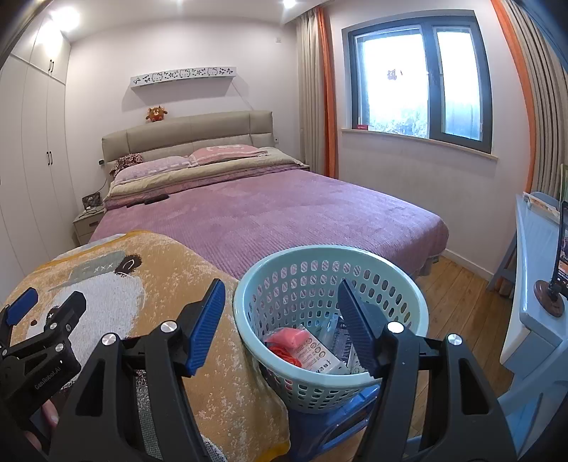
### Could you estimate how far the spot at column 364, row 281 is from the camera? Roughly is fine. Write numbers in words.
Thirty-eight centimetres

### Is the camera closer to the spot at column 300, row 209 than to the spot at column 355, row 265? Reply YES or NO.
NO

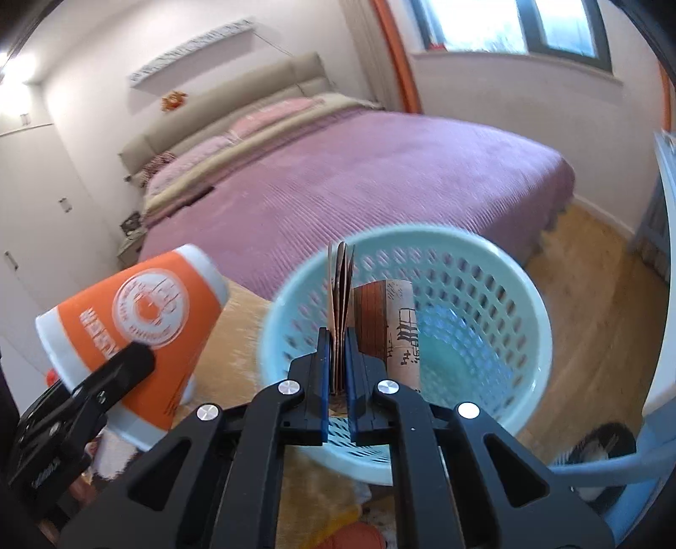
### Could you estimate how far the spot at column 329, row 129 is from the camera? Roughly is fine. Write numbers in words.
One hundred forty-four centimetres

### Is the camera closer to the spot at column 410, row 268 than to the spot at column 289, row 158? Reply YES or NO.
YES

